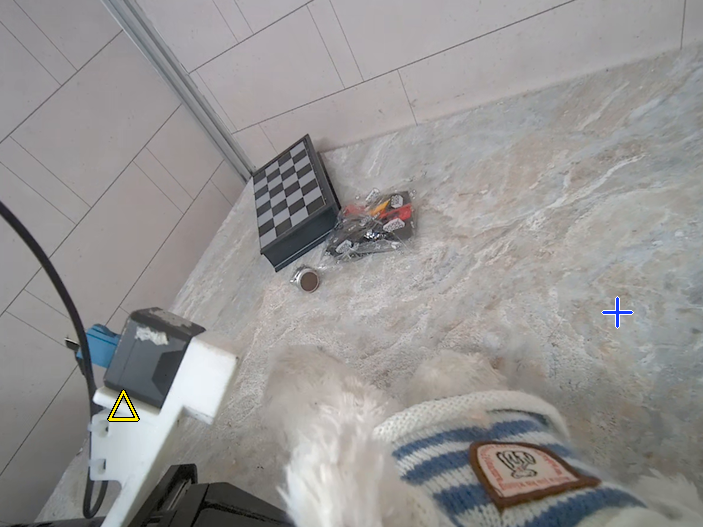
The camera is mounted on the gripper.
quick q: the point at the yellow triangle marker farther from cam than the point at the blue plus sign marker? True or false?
false
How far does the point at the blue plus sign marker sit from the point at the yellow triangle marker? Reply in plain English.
The point at the yellow triangle marker and the point at the blue plus sign marker sit about 34.2 centimeters from each other.
